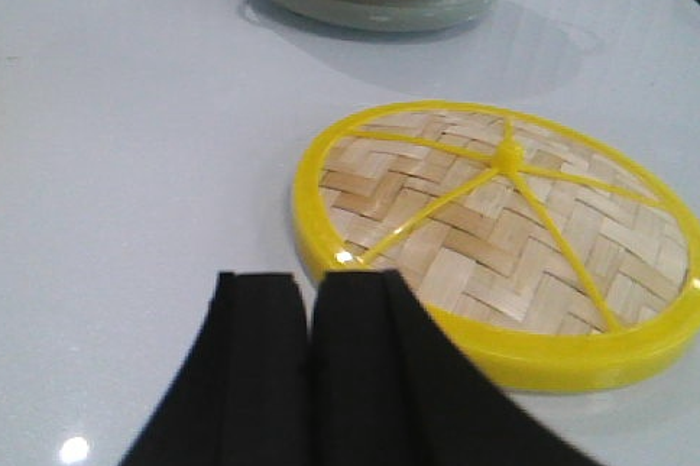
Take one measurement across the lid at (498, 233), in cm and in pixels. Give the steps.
Real size ≈ 21.4 cm
Edges: (322, 133), (689, 342)
Size in the image = √((689 − 322)² + (342 − 133)²) = 422 px
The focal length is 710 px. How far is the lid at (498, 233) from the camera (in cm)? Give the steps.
Distance = focal length × real size / size in the image = 710 × 21.4 / 422 = 36.0 cm
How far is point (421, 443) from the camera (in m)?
0.07
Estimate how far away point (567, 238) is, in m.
0.34
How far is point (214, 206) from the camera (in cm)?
39.4
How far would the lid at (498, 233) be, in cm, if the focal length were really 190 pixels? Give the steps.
Distance = focal length × real size / size in the image = 190 × 21.4 / 422 = 9.6 cm
